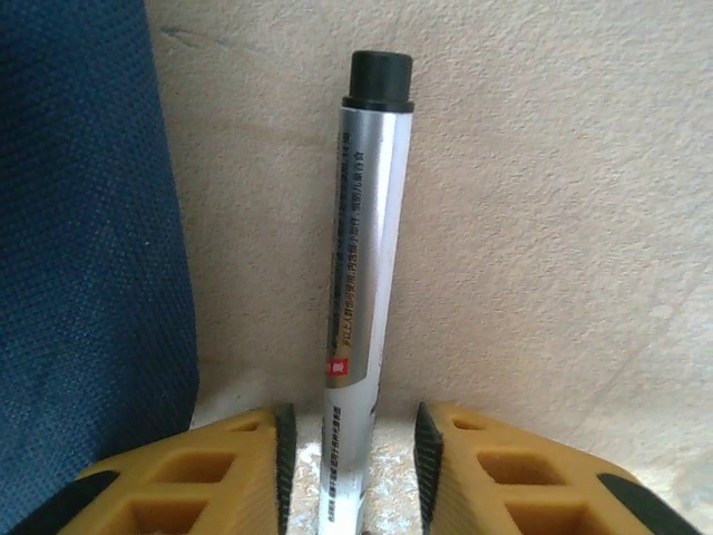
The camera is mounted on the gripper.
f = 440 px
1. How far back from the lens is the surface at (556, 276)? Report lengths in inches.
3.0 in.
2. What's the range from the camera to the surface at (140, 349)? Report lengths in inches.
2.8 in.
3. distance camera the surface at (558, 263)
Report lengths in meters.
0.075 m.
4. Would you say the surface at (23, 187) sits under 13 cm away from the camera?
Yep.
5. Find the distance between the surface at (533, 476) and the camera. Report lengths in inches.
2.8 in.
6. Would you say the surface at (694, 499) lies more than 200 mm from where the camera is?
Nope.
